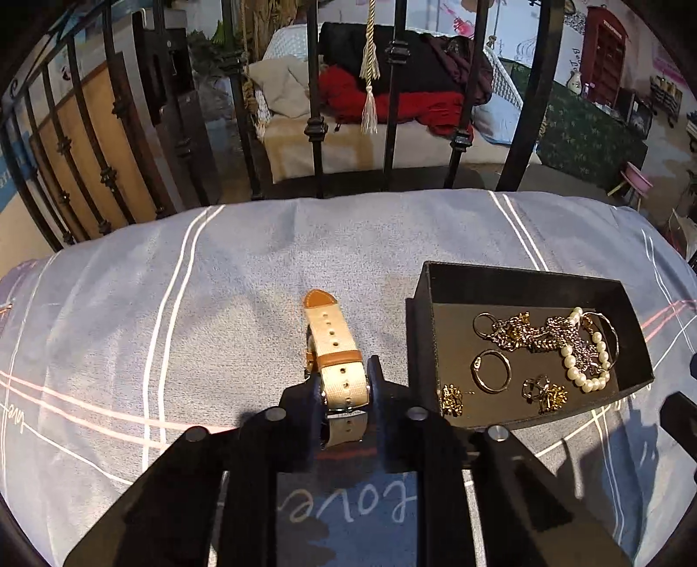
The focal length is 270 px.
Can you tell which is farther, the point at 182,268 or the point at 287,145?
the point at 287,145

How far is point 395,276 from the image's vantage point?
0.612 feet

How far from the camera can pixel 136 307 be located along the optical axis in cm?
16.1

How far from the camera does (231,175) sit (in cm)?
121.4

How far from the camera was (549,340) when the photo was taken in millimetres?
153

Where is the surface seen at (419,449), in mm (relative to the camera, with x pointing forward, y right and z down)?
(65, 20, 44)

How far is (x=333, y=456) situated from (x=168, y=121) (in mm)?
971

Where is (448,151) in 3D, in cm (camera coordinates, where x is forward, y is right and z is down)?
(76.8, 34.4, -48.7)

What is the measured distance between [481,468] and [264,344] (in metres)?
0.13

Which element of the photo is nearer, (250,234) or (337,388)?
(337,388)

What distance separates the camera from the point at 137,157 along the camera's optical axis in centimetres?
32.4

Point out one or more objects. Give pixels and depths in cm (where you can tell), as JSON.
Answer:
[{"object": "bedspread", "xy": [262, 262], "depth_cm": 18.5}, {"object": "ring", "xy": [491, 371]}, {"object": "pearl bracelet", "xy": [586, 367]}, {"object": "black box", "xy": [523, 275], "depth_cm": 14.6}, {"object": "watch", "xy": [333, 345], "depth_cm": 10.6}]

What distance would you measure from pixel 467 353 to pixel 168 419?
7.51 inches

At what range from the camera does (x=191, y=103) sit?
67.9 centimetres

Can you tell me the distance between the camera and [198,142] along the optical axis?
0.82 m

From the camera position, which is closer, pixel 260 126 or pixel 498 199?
pixel 498 199

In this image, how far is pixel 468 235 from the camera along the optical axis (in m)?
0.21

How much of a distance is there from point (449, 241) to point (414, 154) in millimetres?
735
